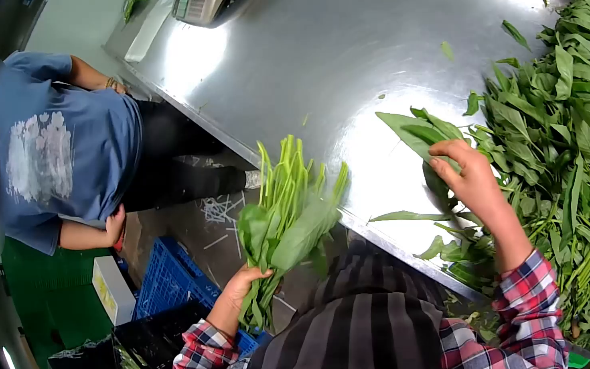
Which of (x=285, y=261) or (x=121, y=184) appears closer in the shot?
(x=285, y=261)

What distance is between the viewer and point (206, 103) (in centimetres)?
63.0

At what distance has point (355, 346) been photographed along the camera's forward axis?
0.192 metres

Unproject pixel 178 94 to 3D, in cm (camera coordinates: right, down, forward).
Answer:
(-37.6, -27.3, 67.8)

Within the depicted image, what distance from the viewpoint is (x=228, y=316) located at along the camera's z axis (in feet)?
1.237

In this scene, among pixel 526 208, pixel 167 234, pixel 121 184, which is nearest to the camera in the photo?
pixel 526 208

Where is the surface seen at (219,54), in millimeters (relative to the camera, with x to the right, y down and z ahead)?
(-234, -373, 632)

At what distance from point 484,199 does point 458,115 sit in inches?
9.33

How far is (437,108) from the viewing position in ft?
1.331

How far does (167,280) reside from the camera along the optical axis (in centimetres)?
153.0

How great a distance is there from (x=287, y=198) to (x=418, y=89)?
334 millimetres

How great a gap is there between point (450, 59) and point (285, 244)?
0.499 metres

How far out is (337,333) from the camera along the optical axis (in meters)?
0.220

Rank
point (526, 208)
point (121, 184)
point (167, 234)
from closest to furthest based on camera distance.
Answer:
point (526, 208), point (121, 184), point (167, 234)

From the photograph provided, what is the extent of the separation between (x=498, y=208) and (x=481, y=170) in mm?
55

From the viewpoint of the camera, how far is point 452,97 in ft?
1.306

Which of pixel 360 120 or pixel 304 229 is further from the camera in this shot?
pixel 360 120

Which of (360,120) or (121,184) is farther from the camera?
(121,184)

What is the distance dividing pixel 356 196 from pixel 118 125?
0.667m

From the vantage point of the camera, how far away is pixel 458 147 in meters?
0.266

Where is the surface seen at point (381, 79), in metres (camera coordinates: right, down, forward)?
(0.174, -0.218, 0.454)

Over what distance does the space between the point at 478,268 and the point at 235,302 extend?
1.591ft

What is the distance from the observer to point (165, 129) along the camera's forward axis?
2.591ft
